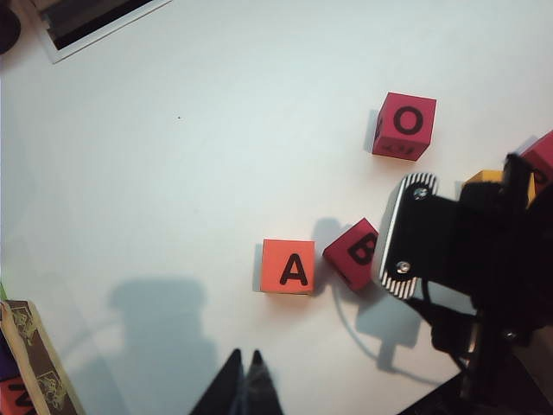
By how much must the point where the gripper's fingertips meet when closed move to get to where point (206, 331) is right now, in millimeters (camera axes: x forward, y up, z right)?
(325, -94, -73)

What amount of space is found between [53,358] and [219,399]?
1.386ft

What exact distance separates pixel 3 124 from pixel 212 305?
0.350m

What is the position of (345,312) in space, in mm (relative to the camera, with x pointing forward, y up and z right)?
(417, -110, 65)

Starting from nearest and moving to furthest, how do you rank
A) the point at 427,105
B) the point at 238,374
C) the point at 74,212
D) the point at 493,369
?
1. the point at 238,374
2. the point at 493,369
3. the point at 427,105
4. the point at 74,212

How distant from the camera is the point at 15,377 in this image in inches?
14.89

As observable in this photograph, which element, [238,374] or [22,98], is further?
[22,98]

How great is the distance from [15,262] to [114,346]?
15.3 centimetres

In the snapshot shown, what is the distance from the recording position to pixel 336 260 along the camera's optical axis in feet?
1.259

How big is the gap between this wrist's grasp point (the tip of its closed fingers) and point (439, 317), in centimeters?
21.3

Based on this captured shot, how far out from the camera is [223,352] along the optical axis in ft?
1.359

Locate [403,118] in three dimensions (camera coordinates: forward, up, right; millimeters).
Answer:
(407, 94, 123)

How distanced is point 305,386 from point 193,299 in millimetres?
149

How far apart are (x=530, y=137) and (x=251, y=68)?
0.337 metres

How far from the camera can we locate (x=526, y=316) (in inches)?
9.27

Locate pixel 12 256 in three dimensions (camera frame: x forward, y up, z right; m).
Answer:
(0.450, -0.055, -0.310)

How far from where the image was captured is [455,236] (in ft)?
0.779

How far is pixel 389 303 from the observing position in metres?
0.416

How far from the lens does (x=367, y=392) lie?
1.306 ft

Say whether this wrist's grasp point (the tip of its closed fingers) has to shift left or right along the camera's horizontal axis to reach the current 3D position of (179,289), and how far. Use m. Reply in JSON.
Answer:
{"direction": "left", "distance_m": 0.106}

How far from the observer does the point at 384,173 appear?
0.449 metres

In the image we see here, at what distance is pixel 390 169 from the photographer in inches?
17.70

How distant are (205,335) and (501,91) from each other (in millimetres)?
439

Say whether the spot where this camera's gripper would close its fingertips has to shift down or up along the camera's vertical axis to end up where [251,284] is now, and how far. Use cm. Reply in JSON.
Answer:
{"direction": "down", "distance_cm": 4.6}

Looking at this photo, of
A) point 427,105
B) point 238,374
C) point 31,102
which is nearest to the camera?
point 238,374

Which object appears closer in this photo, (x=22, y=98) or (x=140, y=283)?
(x=140, y=283)

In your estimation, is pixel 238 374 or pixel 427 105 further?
pixel 427 105
